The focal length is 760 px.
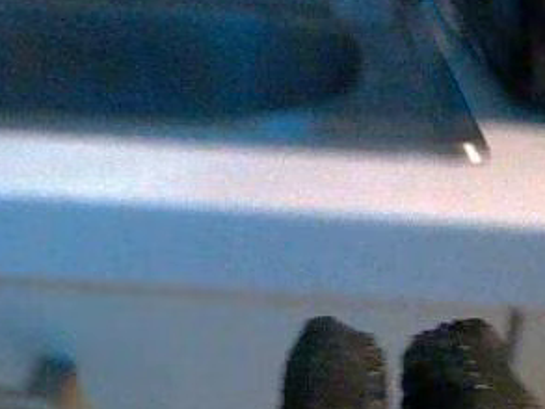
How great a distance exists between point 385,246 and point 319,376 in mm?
184

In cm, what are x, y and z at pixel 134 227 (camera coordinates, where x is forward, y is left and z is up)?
(27.0, 4.8, -0.9)

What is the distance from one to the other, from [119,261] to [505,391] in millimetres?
213

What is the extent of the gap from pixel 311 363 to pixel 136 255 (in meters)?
0.19

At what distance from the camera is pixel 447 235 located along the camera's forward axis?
0.26 meters

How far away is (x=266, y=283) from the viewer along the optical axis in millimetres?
271

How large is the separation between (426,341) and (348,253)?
17.2cm

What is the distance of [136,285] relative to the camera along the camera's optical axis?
0.28 meters

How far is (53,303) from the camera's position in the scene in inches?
11.34

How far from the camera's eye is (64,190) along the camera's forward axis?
27.7 centimetres

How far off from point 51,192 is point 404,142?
15.1cm

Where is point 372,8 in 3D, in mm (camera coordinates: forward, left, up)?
(622, -82, 158)

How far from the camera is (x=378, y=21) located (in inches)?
24.54

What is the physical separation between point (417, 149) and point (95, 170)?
0.13 meters

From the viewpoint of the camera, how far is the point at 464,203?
0.27m

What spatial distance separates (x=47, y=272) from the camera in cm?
27.8

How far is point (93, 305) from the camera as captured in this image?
0.941 ft

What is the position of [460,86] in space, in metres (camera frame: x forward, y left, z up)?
(0.435, -0.109, 0.068)
